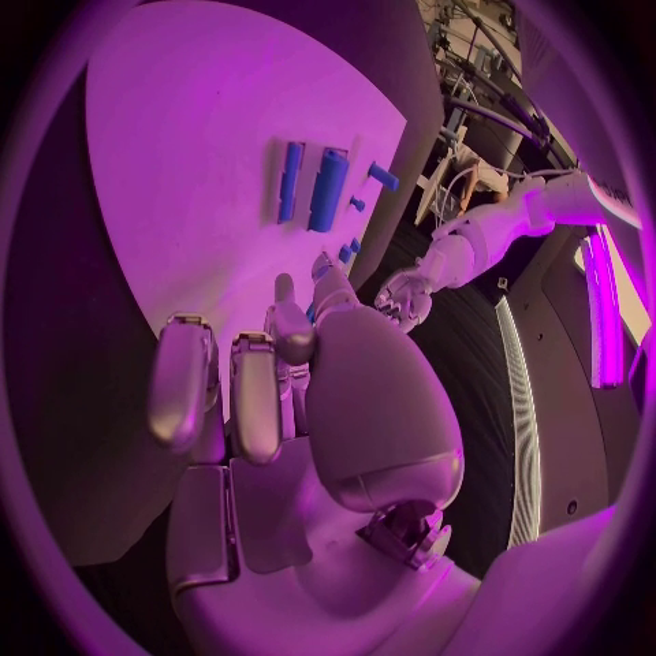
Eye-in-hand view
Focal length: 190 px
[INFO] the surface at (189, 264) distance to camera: 10 centimetres
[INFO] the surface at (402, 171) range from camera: 36 centimetres
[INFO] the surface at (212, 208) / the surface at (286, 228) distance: 8 centimetres
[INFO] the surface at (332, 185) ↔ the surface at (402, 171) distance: 36 centimetres
